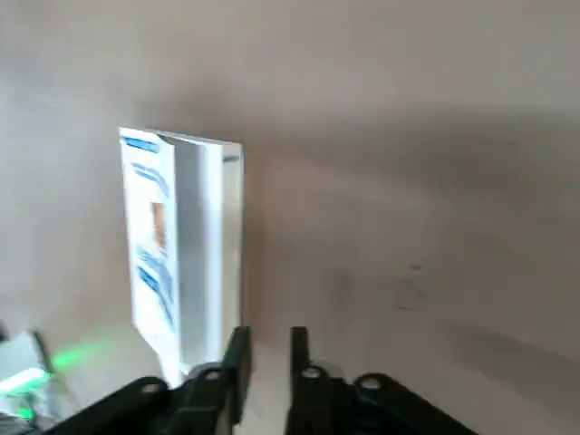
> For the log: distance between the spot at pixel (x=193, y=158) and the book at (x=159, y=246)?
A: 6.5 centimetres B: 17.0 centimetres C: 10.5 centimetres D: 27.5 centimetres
C: 10.5 centimetres
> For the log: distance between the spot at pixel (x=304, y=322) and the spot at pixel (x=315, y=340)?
1.6 centimetres.
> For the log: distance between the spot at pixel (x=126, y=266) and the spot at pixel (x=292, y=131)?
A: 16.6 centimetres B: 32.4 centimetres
B: 32.4 centimetres
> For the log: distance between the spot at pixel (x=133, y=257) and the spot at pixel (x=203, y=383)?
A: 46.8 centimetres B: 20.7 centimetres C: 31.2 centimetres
C: 31.2 centimetres
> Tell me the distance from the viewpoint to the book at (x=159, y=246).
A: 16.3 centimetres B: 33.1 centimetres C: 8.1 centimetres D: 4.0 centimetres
B: 33.1 centimetres
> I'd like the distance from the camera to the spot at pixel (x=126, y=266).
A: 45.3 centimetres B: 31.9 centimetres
A: 45.3 centimetres
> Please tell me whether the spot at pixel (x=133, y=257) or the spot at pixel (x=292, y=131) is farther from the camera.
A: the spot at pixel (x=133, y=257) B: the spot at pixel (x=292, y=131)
A: the spot at pixel (x=133, y=257)
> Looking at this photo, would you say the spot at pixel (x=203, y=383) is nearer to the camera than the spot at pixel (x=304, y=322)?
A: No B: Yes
B: Yes
